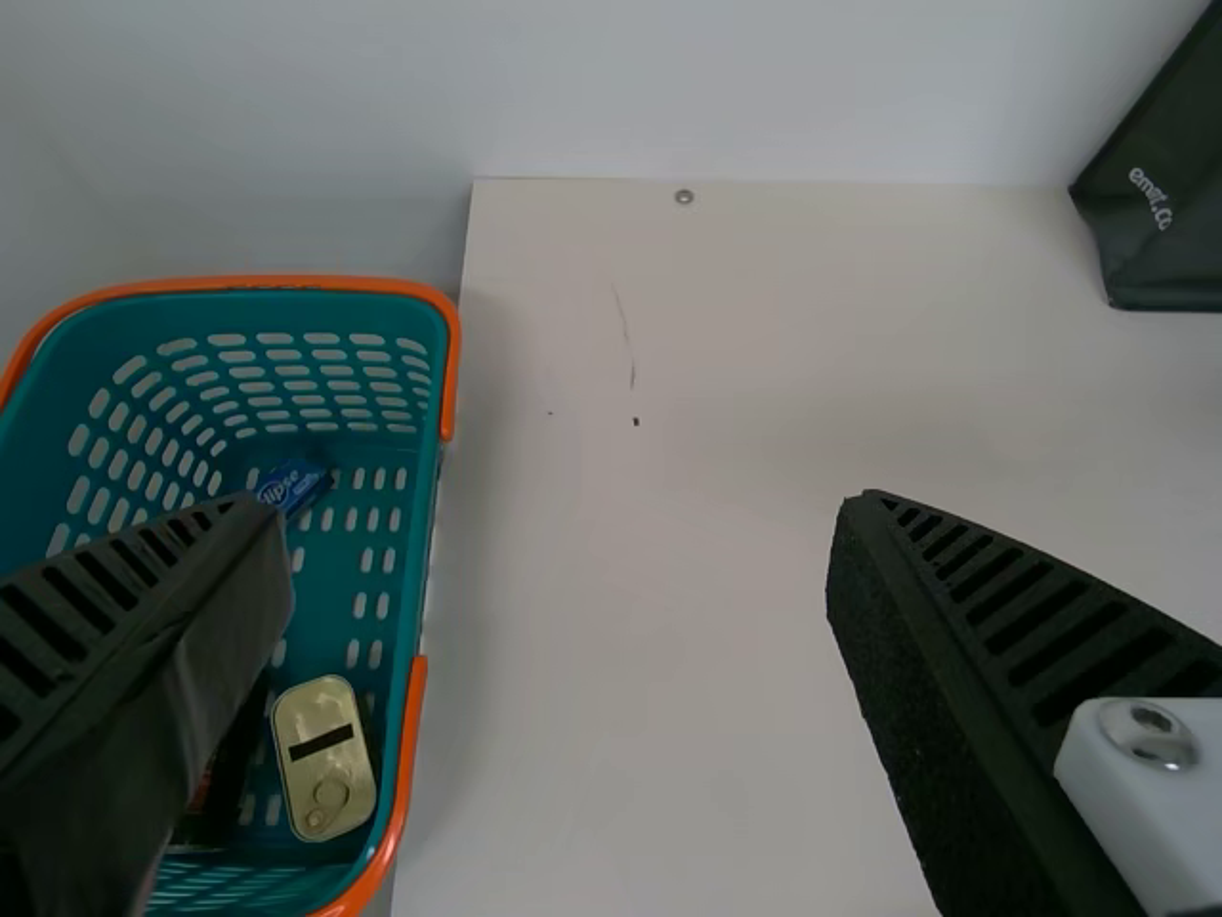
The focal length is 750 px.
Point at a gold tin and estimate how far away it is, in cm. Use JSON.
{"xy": [327, 759], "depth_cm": 48.7}
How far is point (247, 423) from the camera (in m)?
0.60
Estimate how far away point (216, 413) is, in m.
0.58
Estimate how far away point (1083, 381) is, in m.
0.52
